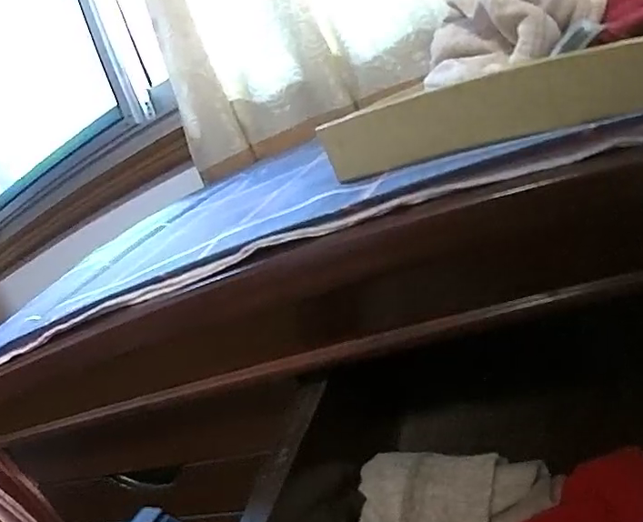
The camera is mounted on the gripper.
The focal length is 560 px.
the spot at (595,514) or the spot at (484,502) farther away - The spot at (484,502)
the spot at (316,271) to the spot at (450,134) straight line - 9.5 centimetres
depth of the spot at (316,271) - 20.9 centimetres
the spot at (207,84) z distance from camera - 80.5 centimetres
